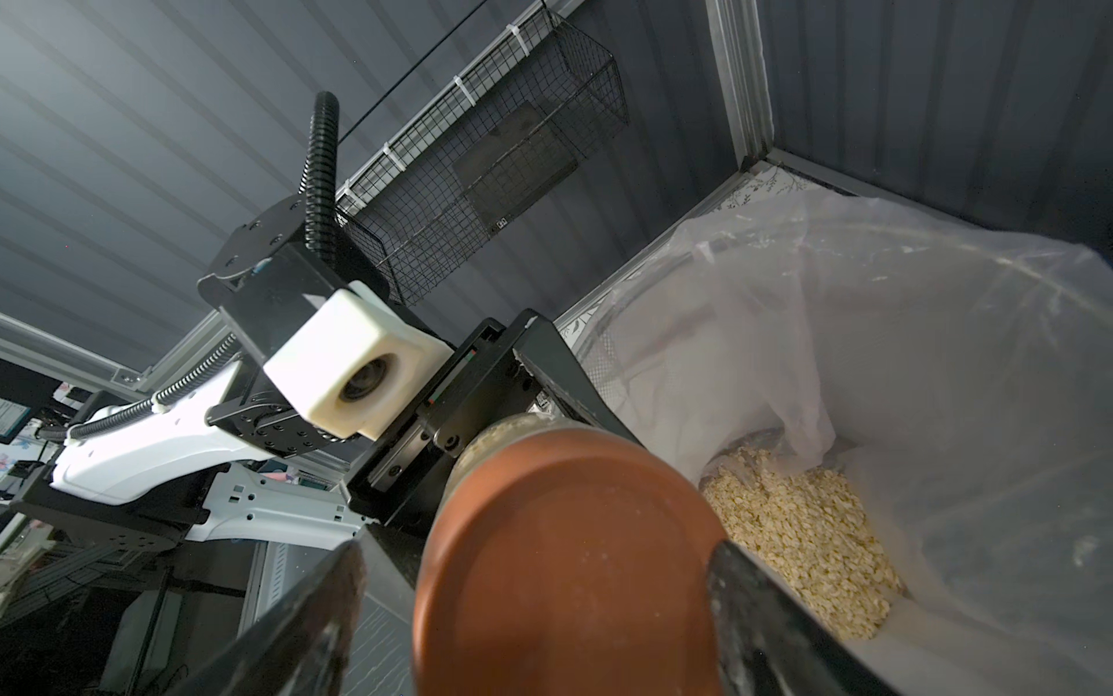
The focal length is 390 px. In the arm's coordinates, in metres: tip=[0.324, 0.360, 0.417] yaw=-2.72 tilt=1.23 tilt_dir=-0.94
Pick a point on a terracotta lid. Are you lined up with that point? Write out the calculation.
Terracotta lid: at (574, 537)
Going straight down, the gripper lands at: (541, 564)
Offset right in the picture ≈ 0.012 m
Offset up in the picture ≈ 0.002 m
Picture right, in the arm's axes = (cos(yaw), sin(yaw)) = (cos(-2.72), sin(-2.72)) = (-0.912, -0.409)
Picture up, in the arm's axes = (-sin(yaw), cos(yaw)) = (0.409, -0.912)
Move = offset right × picture right + offset up × picture up = 0.012 × (-0.912, -0.409) + 0.002 × (0.409, -0.912) = (-0.010, -0.007) m
Target = tip + move = (0.324, 0.360) + (-0.010, -0.007) = (0.314, 0.353) m
Length of the move = √((-0.010)² + (-0.007)²) = 0.012 m
Lined up (within 0.02 m)? 0.012 < 0.02, so yes
